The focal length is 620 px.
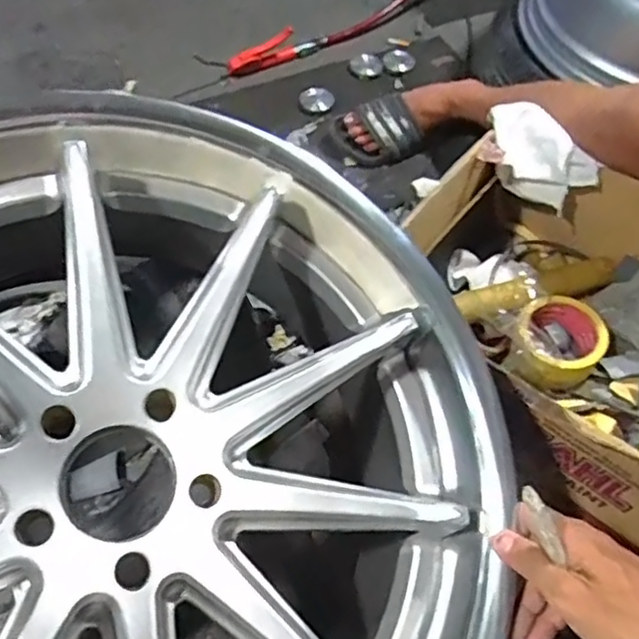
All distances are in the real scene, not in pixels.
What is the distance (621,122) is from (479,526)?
414mm

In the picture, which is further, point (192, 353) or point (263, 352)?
point (263, 352)

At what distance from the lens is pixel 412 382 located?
516mm

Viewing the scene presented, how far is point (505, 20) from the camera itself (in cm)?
103.5

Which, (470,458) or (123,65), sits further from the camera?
(123,65)

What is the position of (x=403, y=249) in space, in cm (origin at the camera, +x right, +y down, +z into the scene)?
(6.6, -5.5, 48.9)

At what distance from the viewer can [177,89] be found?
111.6 cm

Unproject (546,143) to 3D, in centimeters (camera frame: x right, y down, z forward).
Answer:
(25.0, -19.4, 68.4)

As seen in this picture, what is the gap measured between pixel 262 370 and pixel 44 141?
32.9cm

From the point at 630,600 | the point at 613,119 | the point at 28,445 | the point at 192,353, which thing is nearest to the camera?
the point at 630,600

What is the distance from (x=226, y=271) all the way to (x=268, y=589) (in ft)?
0.729

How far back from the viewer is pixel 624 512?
0.565 m

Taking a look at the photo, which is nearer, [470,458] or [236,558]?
[236,558]

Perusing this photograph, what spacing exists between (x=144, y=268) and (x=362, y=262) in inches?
11.36

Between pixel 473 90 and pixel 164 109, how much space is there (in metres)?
0.586

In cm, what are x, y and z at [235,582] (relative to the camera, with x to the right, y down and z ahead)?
(-5.5, 17.0, 40.1)

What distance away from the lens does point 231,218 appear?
0.516 m

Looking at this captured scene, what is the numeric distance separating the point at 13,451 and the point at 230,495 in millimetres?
140

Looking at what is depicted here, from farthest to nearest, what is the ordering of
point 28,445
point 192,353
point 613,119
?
point 613,119 → point 192,353 → point 28,445

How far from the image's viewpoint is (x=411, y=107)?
97.4cm

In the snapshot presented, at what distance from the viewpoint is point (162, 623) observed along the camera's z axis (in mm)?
386

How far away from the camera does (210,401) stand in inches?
17.81

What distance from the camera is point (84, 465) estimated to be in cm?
70.5
